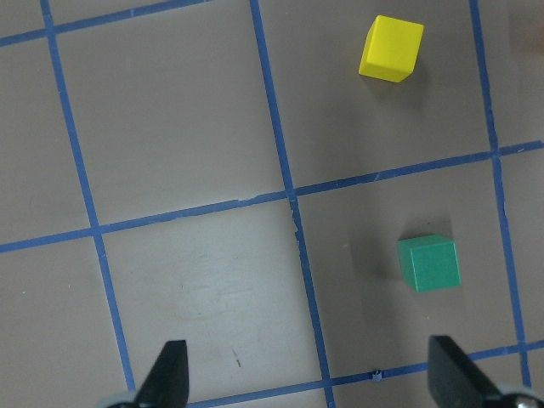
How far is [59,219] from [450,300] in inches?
18.90

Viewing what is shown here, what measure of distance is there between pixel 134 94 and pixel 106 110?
0.126 feet

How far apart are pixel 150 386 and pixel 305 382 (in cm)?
41.5

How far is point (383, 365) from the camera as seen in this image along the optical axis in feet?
1.586

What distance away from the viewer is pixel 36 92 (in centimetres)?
46.2

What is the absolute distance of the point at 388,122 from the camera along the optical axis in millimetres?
458

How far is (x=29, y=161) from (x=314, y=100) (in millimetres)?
347

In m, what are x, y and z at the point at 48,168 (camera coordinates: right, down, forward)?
(-0.270, -0.044, 0.470)

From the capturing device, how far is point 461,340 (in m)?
0.479

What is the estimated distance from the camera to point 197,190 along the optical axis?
1.538 feet

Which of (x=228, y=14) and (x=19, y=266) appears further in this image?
(x=19, y=266)

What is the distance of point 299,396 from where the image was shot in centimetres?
48.9

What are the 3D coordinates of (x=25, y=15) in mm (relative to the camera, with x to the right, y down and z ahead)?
(-289, -220, 454)

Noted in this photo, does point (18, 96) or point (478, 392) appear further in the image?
point (18, 96)

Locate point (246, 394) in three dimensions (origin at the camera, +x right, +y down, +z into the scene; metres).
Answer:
(-0.035, 0.236, 0.491)

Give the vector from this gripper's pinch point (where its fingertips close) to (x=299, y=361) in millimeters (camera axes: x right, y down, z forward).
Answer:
(19, 135, 325)

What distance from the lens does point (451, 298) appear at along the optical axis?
47.4cm

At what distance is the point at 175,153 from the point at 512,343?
0.467 meters

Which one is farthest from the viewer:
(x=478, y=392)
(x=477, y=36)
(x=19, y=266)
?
(x=19, y=266)

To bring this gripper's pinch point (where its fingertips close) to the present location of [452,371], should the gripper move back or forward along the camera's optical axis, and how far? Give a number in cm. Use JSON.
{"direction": "back", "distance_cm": 3.7}

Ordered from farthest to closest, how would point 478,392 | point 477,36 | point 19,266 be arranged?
point 19,266
point 477,36
point 478,392

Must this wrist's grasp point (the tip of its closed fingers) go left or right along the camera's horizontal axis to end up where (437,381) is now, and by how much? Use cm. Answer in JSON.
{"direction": "right", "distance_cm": 4.4}

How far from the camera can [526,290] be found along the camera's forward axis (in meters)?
0.472

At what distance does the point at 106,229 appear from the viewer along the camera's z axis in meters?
0.475

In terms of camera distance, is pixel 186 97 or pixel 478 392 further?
pixel 186 97

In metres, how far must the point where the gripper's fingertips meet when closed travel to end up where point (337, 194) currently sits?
0.320

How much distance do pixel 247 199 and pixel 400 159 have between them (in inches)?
7.30
